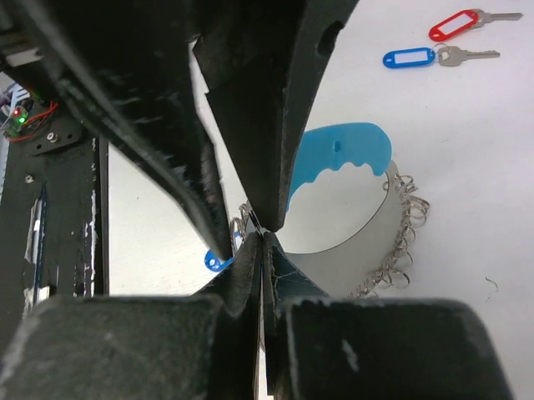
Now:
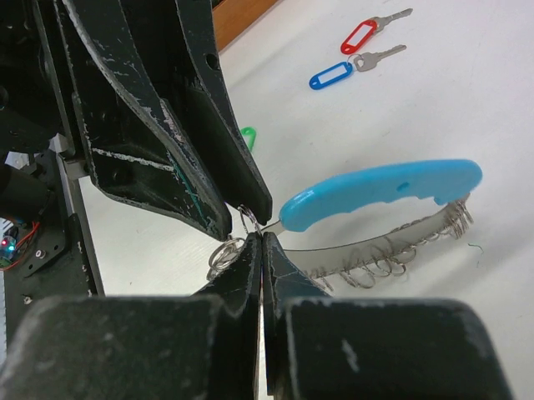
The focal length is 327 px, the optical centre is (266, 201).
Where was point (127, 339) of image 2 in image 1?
on the gripper
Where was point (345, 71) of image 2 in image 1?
[425, 58]
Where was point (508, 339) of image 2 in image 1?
hidden
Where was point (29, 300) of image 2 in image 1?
[31, 179]
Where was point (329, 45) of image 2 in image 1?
[418, 24]
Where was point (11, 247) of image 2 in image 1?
[21, 120]
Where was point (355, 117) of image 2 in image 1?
[419, 111]
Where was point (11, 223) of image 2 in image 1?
[27, 94]
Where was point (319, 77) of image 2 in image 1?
[396, 55]
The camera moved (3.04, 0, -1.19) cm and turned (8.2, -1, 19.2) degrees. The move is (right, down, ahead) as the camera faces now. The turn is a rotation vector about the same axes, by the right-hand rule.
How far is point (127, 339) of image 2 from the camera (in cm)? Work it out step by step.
Match in image 1: it moves with the camera, so can't triangulate
Depth by eye ≈ 3.2 cm
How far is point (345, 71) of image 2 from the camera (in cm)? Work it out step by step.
Match in image 1: (425, 58)
Lens distortion: small
With the camera's turn undone = (425, 58) rotated by (-8.2, 1, -19.2) degrees = (377, 67)
Parallax in x = 377 − 345 = 32 px
Pixels from centre = 377 − 266 = 111 px
Depth = (focal length × move right − pixels from centre × move ahead) / parallax = (327 × 3.04 − 111 × (-1.19)) / 32 = (994.08 − (-132.09)) / 32 = 1126.17 / 32 = 35.2 cm
